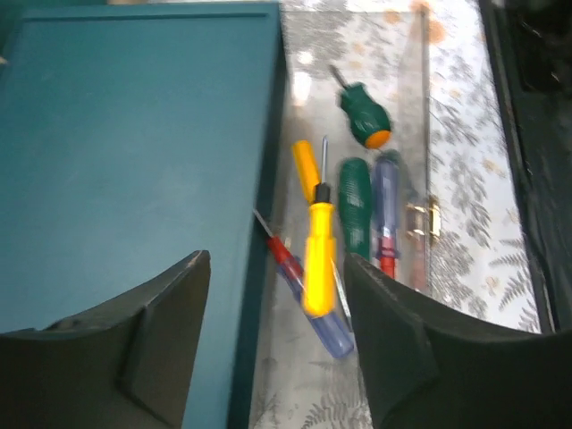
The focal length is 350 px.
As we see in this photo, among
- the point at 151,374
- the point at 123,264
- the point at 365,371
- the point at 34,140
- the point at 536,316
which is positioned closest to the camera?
the point at 151,374

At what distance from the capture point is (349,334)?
0.842 feet

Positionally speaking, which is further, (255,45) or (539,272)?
(539,272)

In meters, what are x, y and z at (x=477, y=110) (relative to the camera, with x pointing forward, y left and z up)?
(0.403, -0.231, 0.125)

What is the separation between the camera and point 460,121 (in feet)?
1.32

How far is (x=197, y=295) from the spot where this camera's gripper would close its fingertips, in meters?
0.04

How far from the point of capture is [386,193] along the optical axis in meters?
0.28

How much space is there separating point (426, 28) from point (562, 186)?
9.86 inches

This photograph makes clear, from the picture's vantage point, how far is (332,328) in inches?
10.08

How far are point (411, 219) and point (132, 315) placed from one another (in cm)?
21.5

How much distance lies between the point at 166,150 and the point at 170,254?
76 millimetres

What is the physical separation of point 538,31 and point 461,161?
19.7 centimetres

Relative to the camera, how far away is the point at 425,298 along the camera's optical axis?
3.66 inches

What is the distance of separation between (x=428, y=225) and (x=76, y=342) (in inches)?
8.96

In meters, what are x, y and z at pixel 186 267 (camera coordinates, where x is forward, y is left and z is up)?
(0.119, 0.031, -0.017)

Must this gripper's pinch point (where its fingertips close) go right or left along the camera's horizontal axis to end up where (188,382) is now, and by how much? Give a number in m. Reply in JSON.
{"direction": "left", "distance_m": 0.030}

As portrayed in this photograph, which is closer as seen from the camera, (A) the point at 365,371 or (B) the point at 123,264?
(A) the point at 365,371

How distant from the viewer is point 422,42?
17.28 inches

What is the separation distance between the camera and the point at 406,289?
10.1 cm

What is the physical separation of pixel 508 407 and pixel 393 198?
0.782 feet

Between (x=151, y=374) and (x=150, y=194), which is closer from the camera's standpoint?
(x=151, y=374)

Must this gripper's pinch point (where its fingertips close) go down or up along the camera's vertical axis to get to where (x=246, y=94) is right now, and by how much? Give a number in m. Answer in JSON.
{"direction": "up", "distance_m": 0.108}

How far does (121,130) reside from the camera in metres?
0.26

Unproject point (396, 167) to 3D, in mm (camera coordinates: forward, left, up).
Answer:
(291, -98, 42)

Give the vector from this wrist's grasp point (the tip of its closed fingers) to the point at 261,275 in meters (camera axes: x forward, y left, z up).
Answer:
(0.116, 0.012, -0.026)

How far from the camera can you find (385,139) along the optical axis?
0.29 m

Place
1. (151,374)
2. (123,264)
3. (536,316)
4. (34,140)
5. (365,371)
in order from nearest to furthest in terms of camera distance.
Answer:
(151,374) → (365,371) → (123,264) → (34,140) → (536,316)
